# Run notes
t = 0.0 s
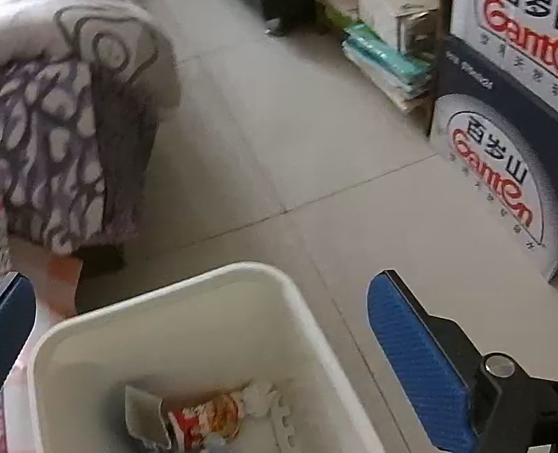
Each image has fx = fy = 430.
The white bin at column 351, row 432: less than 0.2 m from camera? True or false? false
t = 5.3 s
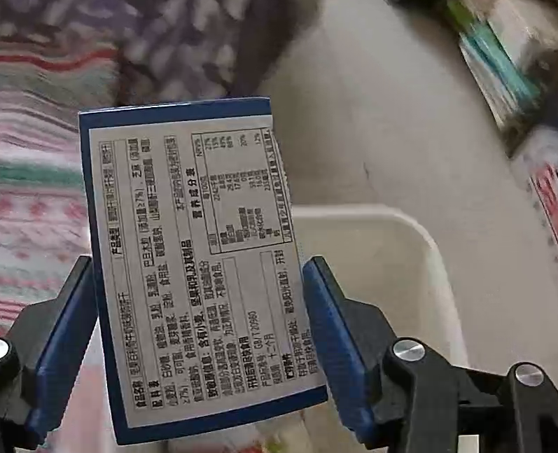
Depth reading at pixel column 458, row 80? Pixel column 458, row 80 sits about 0.887 m away.
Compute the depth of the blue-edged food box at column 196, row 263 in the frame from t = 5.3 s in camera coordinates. Roughly 0.113 m from the viewpoint.
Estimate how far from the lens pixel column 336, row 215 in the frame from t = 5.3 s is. The camera is 0.304 m from pixel column 336, row 215 in the frame from t = 5.3 s.
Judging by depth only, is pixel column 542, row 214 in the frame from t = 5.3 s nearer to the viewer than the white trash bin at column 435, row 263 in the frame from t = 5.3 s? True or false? false
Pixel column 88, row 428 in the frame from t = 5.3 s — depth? Its depth is about 0.204 m.
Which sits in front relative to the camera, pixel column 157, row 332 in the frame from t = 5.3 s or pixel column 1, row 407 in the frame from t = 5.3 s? Going with pixel column 1, row 407 in the frame from t = 5.3 s.
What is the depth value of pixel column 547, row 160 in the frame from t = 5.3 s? 0.646 m, roughly.
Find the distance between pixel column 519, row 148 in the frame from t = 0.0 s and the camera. About 0.565 m from the camera.
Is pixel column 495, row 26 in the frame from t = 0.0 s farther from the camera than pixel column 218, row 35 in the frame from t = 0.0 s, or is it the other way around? Pixel column 218, row 35 in the frame from t = 0.0 s, it's more distant.
